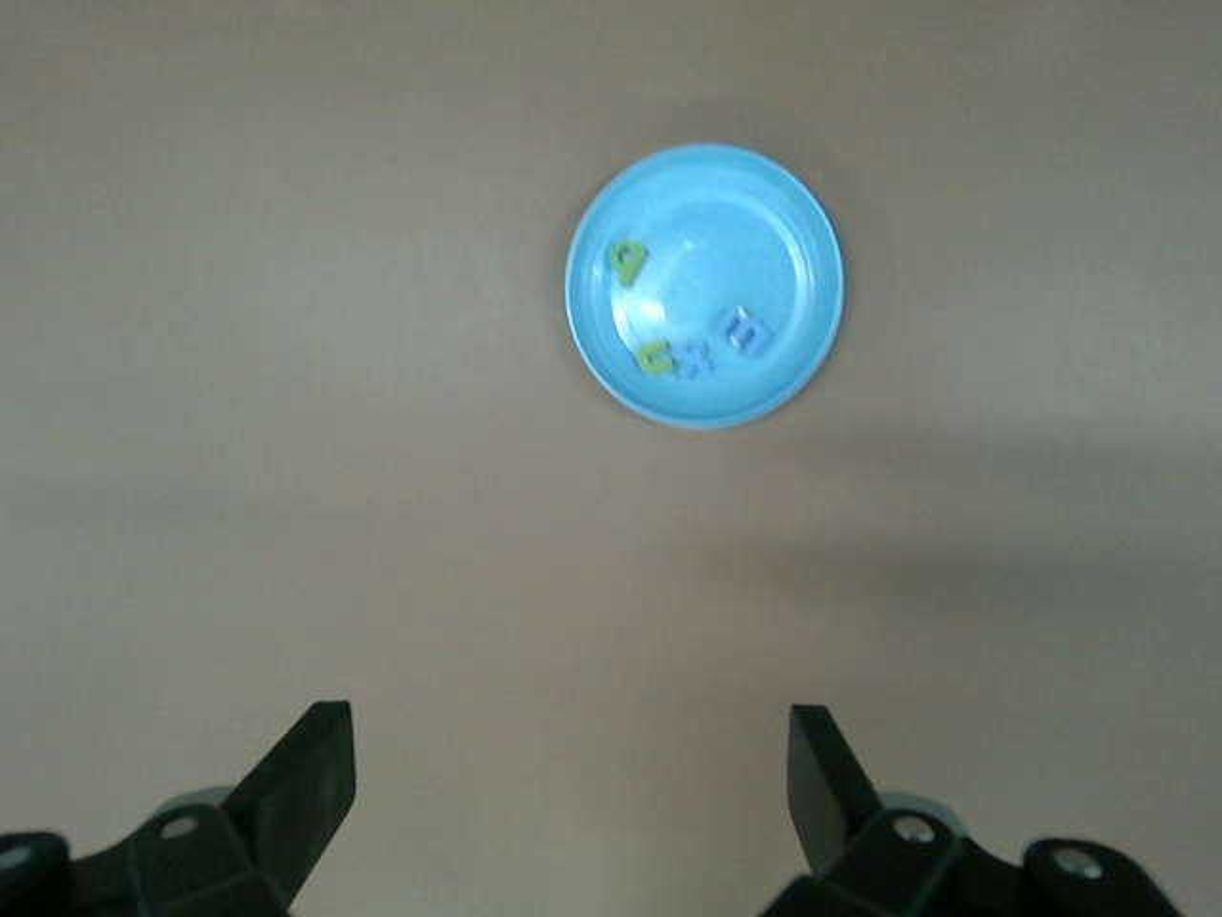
How far away from the viewer does the blue plate sit? Use centimetres. Use a full sentence. The blue plate sits 54.0 centimetres from the camera.
Let's figure out how wide the blue plate is. Use centimetres. Use a full sentence. The physical width of the blue plate comes out to 20.1 centimetres.
